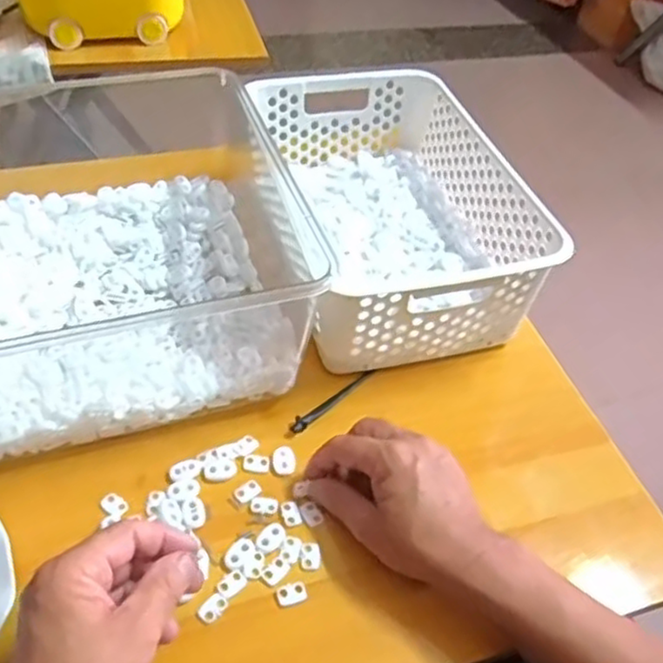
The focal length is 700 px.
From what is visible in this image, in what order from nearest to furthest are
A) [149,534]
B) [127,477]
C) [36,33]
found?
[149,534] < [127,477] < [36,33]

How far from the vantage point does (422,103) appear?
727 millimetres

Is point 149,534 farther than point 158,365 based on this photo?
No

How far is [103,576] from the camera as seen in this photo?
1.199 ft

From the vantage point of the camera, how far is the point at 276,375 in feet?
1.714

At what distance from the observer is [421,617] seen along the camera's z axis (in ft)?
1.424

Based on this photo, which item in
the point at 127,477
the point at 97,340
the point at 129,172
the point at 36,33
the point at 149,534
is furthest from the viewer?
the point at 36,33

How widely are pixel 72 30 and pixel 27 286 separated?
47.7 cm

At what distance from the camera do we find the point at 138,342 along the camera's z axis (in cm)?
55.8

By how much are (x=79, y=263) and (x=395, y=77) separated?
362mm

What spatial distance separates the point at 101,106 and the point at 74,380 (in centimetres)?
101.9

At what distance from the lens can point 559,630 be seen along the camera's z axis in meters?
0.388

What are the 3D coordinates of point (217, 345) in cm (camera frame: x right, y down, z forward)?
(-9.0, 1.1, 55.4)

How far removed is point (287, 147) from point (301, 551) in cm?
42.4

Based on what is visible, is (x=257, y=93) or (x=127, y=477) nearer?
(x=127, y=477)

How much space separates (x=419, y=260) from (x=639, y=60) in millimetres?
1925

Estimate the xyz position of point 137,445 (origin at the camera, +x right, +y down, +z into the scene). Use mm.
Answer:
(-144, 85, 520)

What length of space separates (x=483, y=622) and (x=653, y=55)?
206.8 centimetres

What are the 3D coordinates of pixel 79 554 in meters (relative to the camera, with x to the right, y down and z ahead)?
(-0.132, 0.117, 0.366)

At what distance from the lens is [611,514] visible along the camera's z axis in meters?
0.529

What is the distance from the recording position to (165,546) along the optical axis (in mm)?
401

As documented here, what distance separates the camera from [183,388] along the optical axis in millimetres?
513

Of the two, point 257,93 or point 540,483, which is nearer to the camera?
point 540,483
